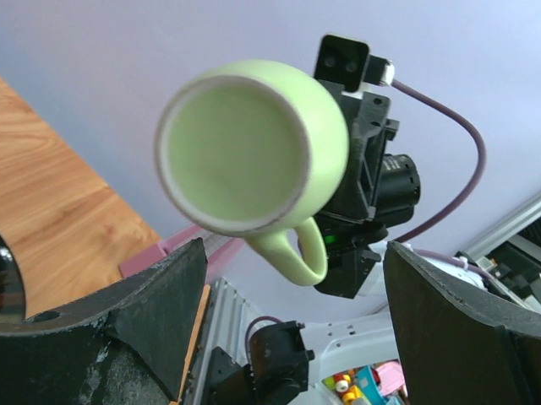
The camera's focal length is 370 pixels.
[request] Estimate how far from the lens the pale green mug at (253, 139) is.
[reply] It's 12.4 centimetres away.
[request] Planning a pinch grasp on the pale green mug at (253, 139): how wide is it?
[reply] The pale green mug at (253, 139): about 6.6 centimetres.
